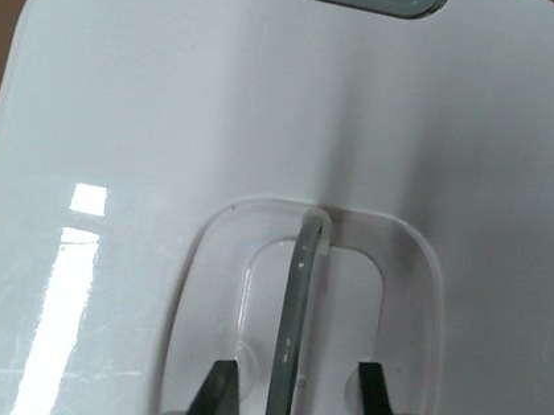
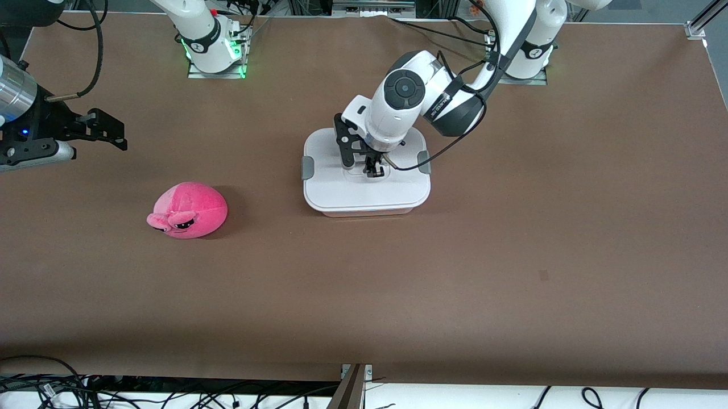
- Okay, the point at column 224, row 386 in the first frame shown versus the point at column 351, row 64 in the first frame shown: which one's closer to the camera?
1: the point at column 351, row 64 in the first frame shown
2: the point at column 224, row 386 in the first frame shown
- 2: the point at column 224, row 386 in the first frame shown
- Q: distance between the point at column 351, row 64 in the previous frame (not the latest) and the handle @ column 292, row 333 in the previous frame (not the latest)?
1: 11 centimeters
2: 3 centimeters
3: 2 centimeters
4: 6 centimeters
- 1: 11 centimeters
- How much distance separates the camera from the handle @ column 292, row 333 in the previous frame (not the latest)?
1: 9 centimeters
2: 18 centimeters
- 2: 18 centimeters
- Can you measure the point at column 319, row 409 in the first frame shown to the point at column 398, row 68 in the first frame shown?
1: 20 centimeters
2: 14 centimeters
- 2: 14 centimeters
